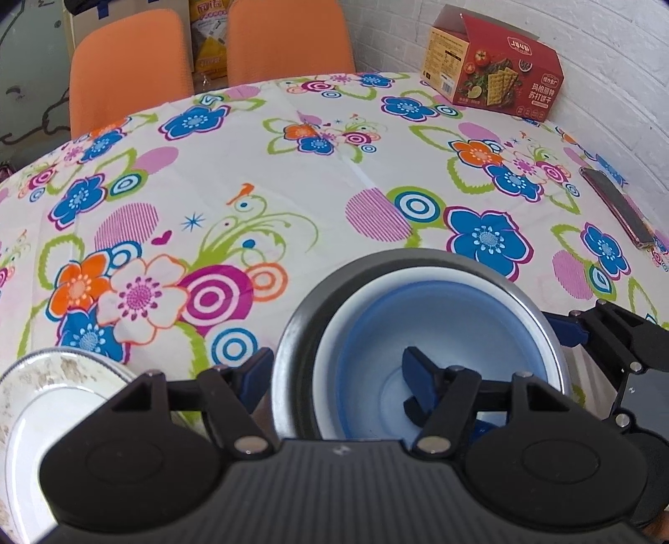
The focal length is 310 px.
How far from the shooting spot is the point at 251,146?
0.924ft

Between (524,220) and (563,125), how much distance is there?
1.277 ft

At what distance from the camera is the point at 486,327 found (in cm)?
13.5

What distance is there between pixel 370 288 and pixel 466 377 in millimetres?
53

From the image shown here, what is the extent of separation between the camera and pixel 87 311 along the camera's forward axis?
0.16 m

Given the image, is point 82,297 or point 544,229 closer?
point 82,297

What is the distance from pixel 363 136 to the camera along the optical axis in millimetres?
312

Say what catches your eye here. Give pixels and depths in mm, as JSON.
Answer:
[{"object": "floral tablecloth", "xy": [292, 175], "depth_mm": 258}]

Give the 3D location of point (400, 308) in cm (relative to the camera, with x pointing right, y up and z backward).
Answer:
(2.4, -1.3, -13.4)

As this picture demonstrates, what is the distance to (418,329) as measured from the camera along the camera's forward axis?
141 mm

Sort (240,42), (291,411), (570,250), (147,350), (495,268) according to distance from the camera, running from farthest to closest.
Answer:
(240,42), (570,250), (495,268), (147,350), (291,411)

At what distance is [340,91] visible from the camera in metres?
0.39

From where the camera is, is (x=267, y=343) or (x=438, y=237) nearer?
(x=267, y=343)

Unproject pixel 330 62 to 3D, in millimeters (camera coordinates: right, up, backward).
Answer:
(-44, 629, -753)

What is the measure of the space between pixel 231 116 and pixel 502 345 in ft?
1.19

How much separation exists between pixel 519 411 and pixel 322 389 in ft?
0.22

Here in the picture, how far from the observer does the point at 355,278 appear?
0.13 metres

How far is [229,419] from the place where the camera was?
0.220ft
